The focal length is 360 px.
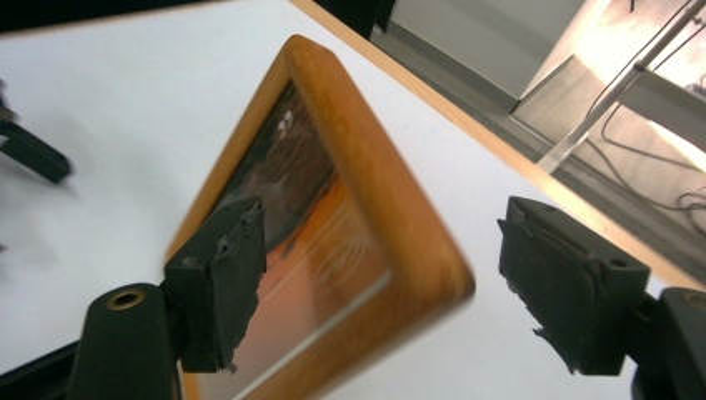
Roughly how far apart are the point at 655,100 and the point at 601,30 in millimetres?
1746

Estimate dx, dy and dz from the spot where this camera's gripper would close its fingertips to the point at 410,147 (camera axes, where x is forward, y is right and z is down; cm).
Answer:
(25.5, 5.0, -5.9)

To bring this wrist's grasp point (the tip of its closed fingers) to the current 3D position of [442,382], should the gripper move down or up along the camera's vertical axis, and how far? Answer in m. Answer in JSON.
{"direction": "down", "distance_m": 0.110}

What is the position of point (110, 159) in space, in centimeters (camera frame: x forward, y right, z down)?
(28.0, -18.8, -3.1)

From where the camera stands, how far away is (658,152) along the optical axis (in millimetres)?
1836

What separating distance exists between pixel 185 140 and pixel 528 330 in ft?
1.02

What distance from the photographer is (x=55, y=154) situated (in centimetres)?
23.8

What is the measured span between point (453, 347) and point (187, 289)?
0.22m

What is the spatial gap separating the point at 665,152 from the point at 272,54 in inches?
87.79

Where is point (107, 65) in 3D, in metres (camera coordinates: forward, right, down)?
(0.339, -0.232, -0.126)

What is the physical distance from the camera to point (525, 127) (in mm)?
1684

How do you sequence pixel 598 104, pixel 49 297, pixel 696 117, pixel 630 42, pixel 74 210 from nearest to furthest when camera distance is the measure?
1. pixel 49 297
2. pixel 74 210
3. pixel 696 117
4. pixel 598 104
5. pixel 630 42

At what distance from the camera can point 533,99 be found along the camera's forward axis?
1.84 m

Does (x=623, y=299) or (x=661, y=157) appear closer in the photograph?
(x=623, y=299)

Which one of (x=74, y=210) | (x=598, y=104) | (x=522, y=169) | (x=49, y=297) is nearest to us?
(x=49, y=297)

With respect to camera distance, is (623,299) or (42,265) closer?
(623,299)

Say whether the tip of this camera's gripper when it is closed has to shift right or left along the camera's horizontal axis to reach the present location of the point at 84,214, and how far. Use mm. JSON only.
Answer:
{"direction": "left", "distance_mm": 194}

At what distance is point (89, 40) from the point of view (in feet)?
1.16

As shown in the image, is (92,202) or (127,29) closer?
(92,202)

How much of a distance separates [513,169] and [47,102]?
1.445 feet

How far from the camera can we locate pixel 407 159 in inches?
13.98

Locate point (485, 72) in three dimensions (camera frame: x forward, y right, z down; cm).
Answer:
(172.9, 63.7, -60.9)

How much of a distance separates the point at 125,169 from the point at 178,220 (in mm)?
65

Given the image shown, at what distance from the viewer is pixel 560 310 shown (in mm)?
77

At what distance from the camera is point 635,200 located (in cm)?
155.1

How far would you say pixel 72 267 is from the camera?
0.23m

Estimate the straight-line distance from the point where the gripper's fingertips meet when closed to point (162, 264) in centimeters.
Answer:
18.9
